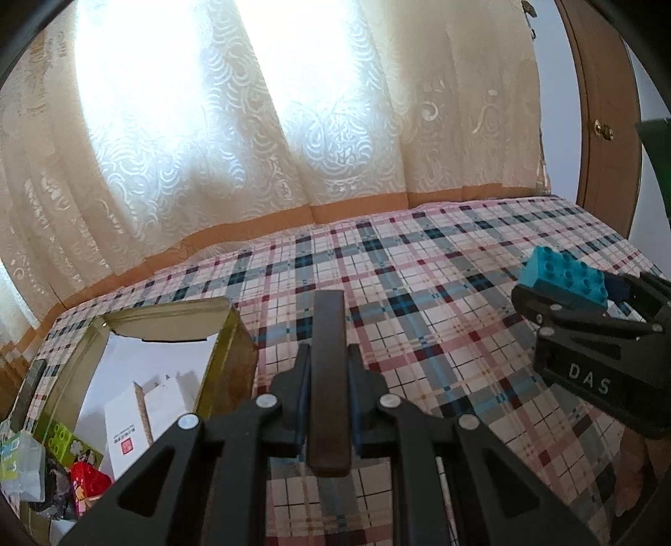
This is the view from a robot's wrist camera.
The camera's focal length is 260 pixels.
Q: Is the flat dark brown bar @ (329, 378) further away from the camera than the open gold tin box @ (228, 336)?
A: Nope.
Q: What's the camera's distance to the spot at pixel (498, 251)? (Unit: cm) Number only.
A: 25.0
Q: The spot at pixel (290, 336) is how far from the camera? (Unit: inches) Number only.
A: 8.2
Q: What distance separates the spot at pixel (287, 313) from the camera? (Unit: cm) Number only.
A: 23.3
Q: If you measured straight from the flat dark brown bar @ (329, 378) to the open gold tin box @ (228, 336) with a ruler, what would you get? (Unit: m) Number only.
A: 0.086
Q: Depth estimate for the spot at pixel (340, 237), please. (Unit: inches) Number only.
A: 13.1
